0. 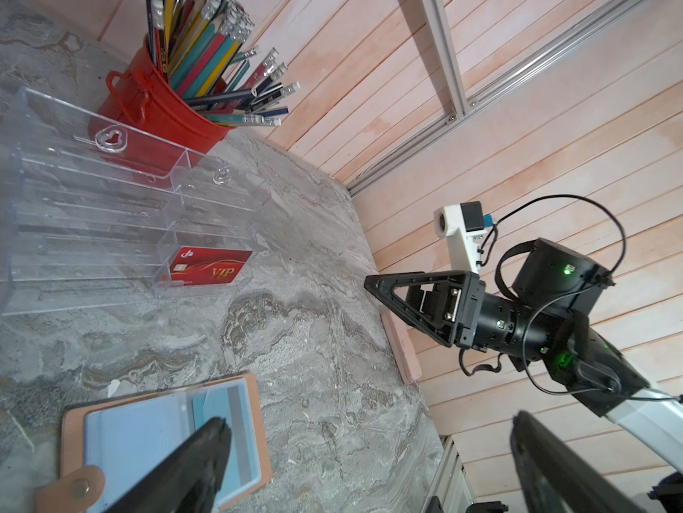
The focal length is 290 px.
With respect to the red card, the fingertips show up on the right side of the frame.
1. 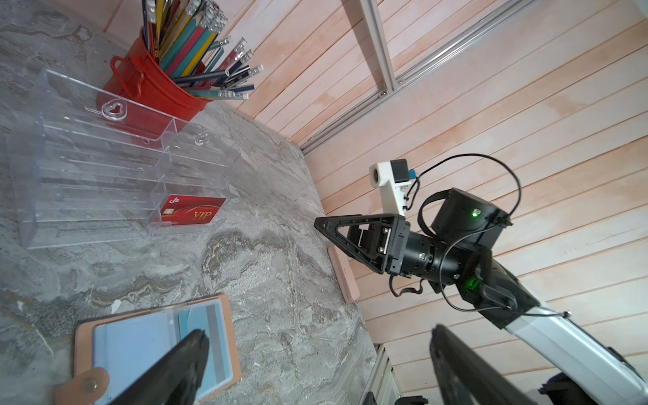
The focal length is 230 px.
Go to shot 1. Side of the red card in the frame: left.
